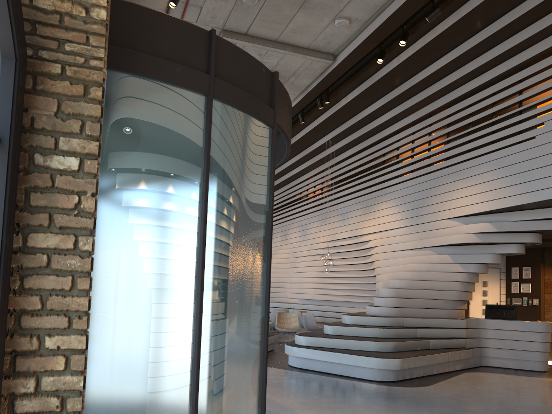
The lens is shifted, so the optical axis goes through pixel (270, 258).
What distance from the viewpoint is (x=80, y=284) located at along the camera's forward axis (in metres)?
2.05

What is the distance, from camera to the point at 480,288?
11393mm

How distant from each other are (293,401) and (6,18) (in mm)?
4841

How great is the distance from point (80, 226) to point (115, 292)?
0.45 metres

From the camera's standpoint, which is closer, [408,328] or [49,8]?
[49,8]

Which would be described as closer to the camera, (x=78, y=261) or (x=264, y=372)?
(x=78, y=261)

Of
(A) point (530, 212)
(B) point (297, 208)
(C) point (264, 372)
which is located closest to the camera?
(C) point (264, 372)

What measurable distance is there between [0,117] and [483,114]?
8.86 metres

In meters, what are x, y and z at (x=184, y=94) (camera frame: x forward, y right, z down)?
(2.62, -0.48, -0.90)

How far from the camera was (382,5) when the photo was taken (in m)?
7.98

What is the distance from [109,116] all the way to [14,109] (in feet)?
2.01

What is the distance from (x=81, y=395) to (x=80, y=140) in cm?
111

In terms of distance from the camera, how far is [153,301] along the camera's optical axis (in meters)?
2.48

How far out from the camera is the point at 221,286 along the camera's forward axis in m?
2.76

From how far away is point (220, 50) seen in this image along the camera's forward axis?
2.81 meters

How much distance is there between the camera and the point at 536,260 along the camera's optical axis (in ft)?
35.7

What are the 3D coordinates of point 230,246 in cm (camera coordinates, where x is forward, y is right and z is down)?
(282, -24, -7)

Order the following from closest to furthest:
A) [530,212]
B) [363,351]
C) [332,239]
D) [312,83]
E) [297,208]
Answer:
[363,351]
[530,212]
[312,83]
[332,239]
[297,208]

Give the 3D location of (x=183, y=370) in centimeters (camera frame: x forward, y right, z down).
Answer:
(257, -47, 61)

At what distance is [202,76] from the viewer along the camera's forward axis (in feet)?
8.79

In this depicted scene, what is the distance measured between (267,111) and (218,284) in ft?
3.98

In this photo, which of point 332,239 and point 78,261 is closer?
point 78,261

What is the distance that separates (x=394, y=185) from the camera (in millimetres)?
11490
